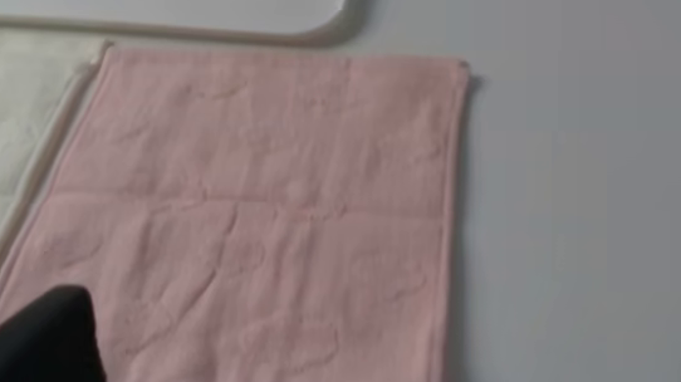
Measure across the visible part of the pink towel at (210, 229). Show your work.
Physical size ≈ 22.8 cm
Endpoints: (31, 221), (450, 241)
Size in pixels = √((450 - 31)² + (241 - 221)²) = 419 px
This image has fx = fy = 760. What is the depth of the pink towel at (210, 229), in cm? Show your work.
Distance = focal length × physical size / size in pixels = 760 × 22.8 / 419 = 41.4 cm
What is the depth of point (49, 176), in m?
0.444
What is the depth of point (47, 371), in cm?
10.2
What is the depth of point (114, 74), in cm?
48.9
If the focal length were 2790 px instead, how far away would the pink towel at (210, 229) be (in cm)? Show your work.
Distance = focal length × physical size / size in pixels = 2790 × 22.8 / 419 = 151.8 cm
